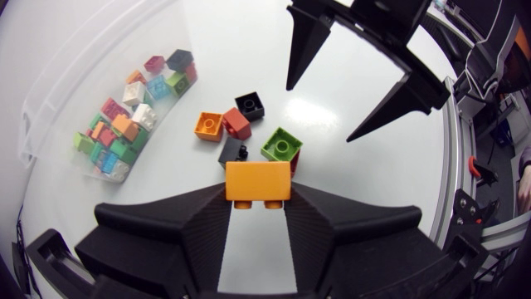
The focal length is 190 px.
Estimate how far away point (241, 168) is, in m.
0.089
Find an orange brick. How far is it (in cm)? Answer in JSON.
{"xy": [257, 179], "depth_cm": 8.8}
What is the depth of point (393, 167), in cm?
21.1
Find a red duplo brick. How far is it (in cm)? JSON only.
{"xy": [236, 124], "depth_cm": 22.1}
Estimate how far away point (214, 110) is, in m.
0.271
